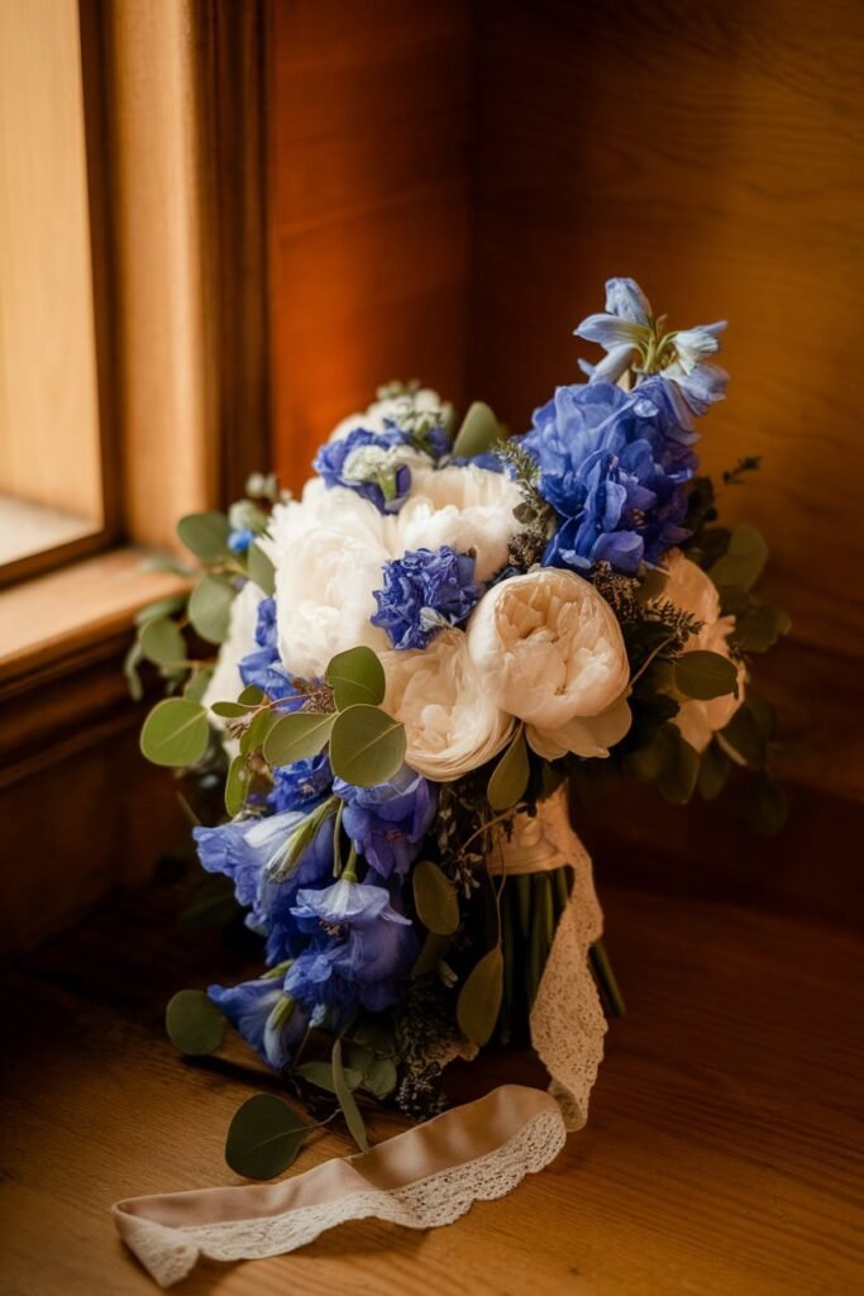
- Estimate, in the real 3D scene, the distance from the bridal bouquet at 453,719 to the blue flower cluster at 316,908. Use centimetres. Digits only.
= 10.5
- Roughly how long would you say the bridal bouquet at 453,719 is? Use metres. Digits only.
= 0.442
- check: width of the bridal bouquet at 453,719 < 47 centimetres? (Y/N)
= Y.
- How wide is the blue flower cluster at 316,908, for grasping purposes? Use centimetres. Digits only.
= 10.1
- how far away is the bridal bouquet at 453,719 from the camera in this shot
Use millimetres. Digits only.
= 932
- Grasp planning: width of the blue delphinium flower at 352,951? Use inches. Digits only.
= 2.2
